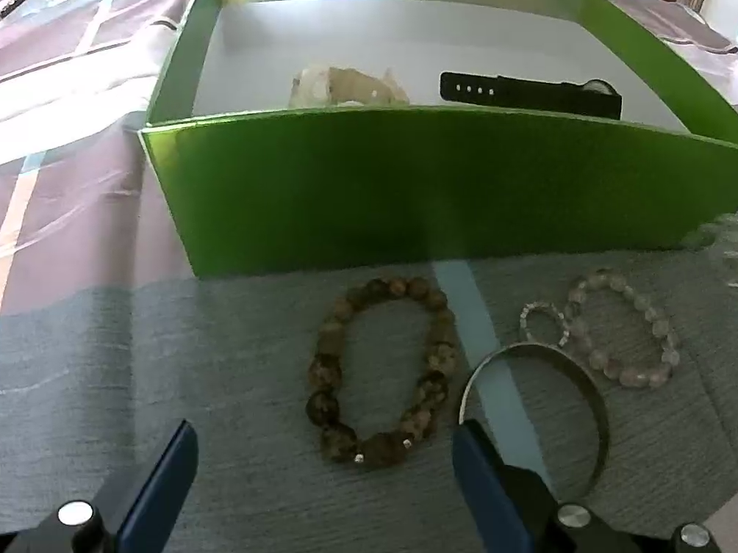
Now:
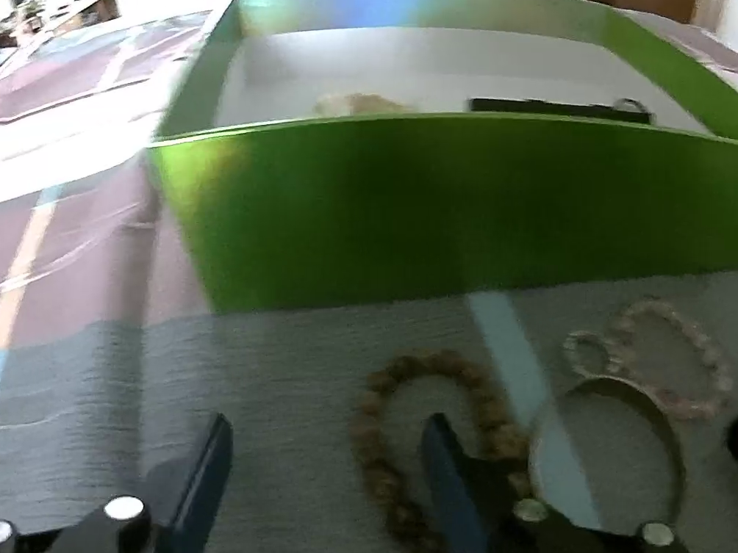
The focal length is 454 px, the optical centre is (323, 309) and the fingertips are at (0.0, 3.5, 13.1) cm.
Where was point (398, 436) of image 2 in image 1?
[367, 390]
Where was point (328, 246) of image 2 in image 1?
[305, 219]
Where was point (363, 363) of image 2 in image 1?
[336, 324]
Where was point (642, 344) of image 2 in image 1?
[593, 315]
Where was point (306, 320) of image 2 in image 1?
[284, 284]
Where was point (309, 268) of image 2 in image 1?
[287, 239]
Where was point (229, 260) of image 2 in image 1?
[212, 231]
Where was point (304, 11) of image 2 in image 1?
out of view
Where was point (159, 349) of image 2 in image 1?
[146, 311]
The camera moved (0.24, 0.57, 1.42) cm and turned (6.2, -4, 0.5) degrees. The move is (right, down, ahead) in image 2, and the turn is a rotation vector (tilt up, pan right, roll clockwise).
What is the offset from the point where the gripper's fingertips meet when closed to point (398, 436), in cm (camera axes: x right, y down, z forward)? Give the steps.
Same point in image 1: (367, 390)
Lens distortion: small
Without the rotation = (367, 390) rotated by (-6.2, 4, -0.5) degrees = (402, 442)
Parallax in y = 442 - 436 = 6 px, too small to triangulate
Depth ≈ 13.1 cm
Right of the camera ≈ 2.3 cm
Down from the camera ≈ 3.8 cm
Offset = (right, down, depth) - fingertips = (2.3, 3.8, 13.1) - (0.0, 3.5, 13.1) = (2.3, 0.3, 0.0) cm
Would the fingertips close on that exact spot? maybe
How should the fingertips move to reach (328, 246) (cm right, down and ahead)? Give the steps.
Same point in image 1: (305, 219)
Lens distortion: small
Without the rotation = (305, 219) rotated by (-6.2, 4, -0.5) degrees = (336, 269)
Parallax in y = 269 - 246 = 23 px
Pixels from centre = 269 - 309 = -40 px
Depth = (focal length * move down - pixels from centre * move ahead) / parallax = (454 * 0.57 - (-40) * 1.42) / 23 = (258.78 - (-56.8)) / 23 = 315.58 / 23 = 13.7 cm
Right of the camera = (x - centre x) * depth / focal length = (328 - 323) * 13.7 / 454 = 0.2 cm
Down from the camera = (y - centre y) * depth / focal length = (246 - 309) * 13.7 / 454 = -1.9 cm
Offset = (right, down, depth) - fingertips = (0.2, -1.9, 13.7) - (0.0, 3.5, 13.1) = (0.2, -5.4, 0.6) cm
Would the fingertips close on that exact spot? no
